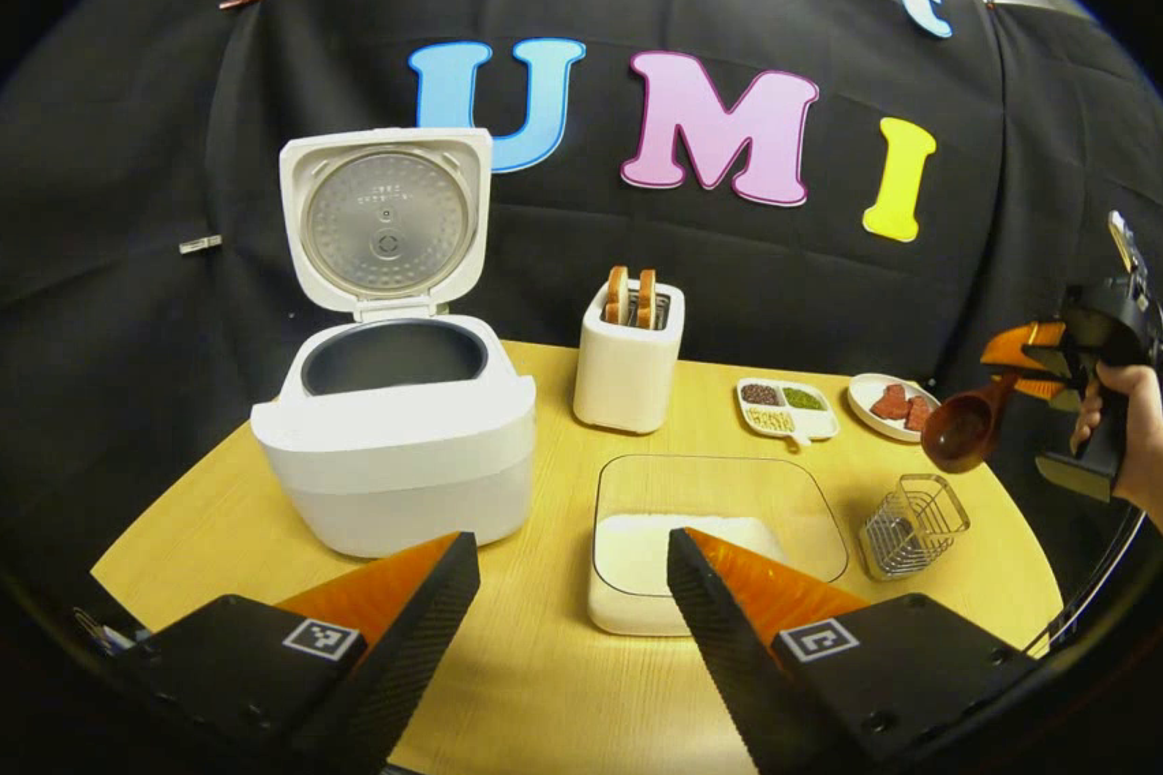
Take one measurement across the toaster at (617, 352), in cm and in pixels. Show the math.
True size ~ 11.9 cm
Endpoints: (579, 347), (677, 362)
Size in pixels = sqrt((677 - 579)**2 + (362 - 347)**2) = 99 px
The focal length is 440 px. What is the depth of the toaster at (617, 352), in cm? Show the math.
Depth = focal length * true size / size in pixels = 440 * 11.9 / 99 = 52.9 cm
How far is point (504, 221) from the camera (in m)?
0.756
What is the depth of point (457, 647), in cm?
26.3
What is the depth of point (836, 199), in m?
0.678
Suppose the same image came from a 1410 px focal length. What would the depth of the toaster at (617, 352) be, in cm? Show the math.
Depth = focal length * true size / size in pixels = 1410 * 11.9 / 99 = 169.5 cm
